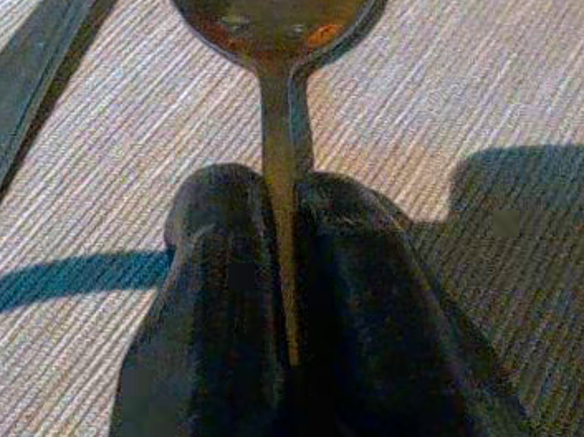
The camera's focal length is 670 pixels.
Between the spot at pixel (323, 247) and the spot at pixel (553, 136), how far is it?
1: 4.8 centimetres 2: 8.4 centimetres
1
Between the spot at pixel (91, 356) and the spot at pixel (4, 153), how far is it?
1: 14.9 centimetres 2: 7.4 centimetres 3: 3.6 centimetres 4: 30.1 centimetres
3
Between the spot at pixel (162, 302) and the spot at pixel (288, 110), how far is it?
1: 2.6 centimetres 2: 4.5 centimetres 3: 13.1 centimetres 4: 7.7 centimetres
2
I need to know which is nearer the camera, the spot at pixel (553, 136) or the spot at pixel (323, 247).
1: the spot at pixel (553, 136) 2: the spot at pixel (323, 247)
2
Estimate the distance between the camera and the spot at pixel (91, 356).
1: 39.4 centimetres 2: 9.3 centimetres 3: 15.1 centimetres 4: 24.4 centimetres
2
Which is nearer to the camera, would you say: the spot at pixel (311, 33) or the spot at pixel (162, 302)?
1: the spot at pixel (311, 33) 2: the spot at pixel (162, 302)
2
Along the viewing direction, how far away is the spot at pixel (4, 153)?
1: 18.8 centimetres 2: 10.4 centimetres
2
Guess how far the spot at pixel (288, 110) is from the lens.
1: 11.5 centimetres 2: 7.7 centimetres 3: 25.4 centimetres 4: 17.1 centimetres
1
